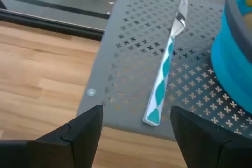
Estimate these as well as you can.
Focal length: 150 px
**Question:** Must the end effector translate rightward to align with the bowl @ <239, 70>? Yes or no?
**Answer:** yes

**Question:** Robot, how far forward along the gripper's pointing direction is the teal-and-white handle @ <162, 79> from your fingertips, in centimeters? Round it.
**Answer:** About 7 centimeters, forward only.

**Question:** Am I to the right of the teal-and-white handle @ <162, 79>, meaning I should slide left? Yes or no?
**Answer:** no

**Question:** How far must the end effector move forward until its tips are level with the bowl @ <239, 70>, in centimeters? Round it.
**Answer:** That'd be 3 centimeters.

